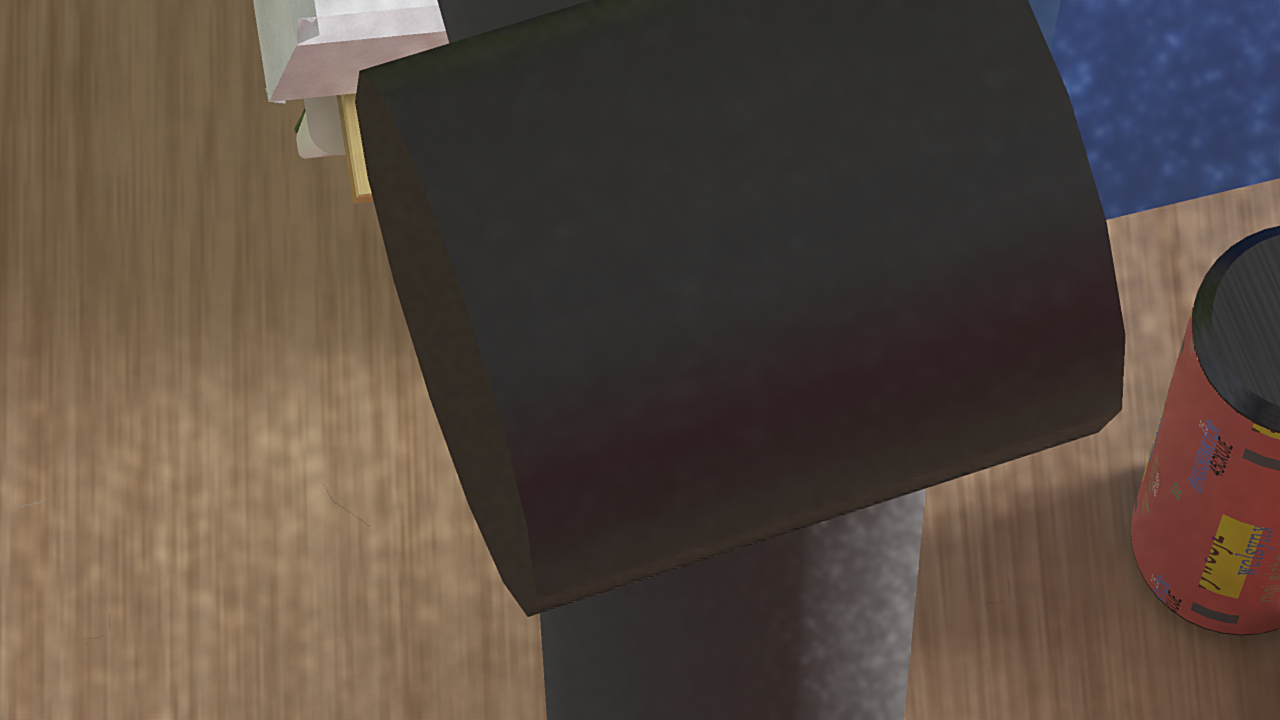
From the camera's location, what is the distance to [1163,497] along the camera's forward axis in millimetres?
1142

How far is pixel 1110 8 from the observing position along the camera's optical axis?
1119 millimetres

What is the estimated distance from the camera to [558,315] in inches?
24.39

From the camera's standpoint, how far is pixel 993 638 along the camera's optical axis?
118.4 centimetres

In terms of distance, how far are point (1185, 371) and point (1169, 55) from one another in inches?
3.87

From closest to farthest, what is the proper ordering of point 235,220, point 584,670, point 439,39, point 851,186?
point 851,186, point 584,670, point 439,39, point 235,220

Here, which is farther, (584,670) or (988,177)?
(584,670)

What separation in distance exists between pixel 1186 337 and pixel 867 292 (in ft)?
1.546

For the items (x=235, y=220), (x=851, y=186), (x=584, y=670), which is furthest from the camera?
(x=235, y=220)

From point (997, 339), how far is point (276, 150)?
24.42 inches

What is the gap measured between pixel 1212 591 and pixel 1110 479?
5.4cm

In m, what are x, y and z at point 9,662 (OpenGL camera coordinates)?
(-0.156, -0.075, -1.178)

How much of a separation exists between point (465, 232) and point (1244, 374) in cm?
47.5

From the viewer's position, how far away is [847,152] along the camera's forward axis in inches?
24.65

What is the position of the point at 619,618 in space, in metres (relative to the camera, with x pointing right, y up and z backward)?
(-0.003, -0.038, -0.709)

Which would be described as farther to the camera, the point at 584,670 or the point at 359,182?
the point at 359,182

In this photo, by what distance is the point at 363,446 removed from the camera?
47.35 inches

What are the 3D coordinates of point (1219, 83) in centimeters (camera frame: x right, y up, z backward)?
(14.3, 6.8, -117.4)

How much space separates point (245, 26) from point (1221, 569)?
299mm

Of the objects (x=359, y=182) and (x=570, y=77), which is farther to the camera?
(x=359, y=182)

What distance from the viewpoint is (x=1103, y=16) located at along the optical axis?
1122 mm

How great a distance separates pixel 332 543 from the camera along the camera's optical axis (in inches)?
46.92

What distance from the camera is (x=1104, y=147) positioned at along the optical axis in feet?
3.905
